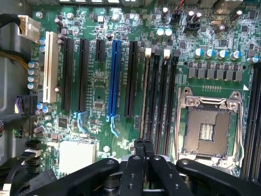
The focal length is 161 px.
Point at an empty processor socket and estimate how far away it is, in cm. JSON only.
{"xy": [207, 131], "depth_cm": 19.1}
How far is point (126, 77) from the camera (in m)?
0.200
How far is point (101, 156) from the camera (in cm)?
21.0
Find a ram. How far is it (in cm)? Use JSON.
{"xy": [145, 93], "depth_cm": 19.5}
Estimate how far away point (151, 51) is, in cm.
18.9
